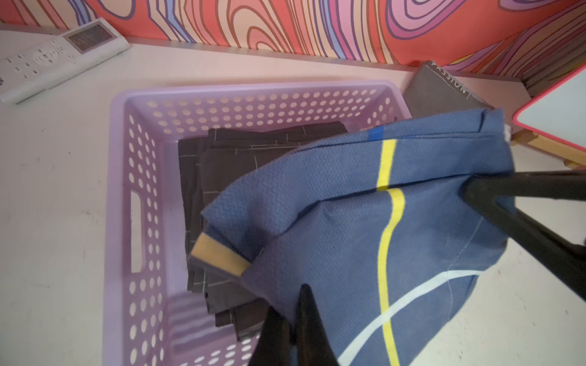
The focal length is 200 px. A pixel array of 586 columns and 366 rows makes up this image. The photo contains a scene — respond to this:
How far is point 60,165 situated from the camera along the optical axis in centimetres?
24.1

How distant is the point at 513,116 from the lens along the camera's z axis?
36.5 cm

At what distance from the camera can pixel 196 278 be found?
205mm

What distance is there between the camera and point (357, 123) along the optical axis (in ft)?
1.149

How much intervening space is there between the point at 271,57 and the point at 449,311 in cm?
40.9

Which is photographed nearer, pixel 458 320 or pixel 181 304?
pixel 181 304

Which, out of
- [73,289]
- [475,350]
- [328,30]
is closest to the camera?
[73,289]

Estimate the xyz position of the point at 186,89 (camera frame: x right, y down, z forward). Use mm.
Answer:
(-113, -90, 217)

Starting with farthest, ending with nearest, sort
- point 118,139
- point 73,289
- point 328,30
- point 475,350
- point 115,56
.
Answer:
point 328,30 > point 115,56 > point 475,350 > point 73,289 > point 118,139

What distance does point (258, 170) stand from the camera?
90 millimetres

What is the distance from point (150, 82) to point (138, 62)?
1.52 inches

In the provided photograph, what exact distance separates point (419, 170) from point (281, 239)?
0.098m

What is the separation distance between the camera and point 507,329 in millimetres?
294

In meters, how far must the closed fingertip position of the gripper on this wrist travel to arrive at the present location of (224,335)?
0.181

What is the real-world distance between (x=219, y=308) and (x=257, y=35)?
39.6cm

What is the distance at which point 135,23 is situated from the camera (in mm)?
324

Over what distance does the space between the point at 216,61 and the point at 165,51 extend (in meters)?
0.077

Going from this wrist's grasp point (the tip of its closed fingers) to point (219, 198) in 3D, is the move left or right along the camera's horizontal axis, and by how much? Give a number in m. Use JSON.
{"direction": "left", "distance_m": 0.032}

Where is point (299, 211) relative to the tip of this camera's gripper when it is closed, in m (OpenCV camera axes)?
(0.003, -0.036, 0.004)

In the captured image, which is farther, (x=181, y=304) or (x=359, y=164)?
(x=181, y=304)

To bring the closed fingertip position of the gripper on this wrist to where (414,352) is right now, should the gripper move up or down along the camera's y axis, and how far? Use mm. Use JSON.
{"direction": "down", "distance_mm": 73}

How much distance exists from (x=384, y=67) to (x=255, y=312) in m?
0.481

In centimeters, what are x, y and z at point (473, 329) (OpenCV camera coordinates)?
(25.0, 19.4, 28.3)

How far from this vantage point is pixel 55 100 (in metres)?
0.264

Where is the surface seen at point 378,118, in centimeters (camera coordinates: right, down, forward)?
(13.1, -8.9, 31.5)

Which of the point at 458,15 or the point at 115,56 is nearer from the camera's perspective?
the point at 115,56

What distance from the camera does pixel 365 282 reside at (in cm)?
12.9
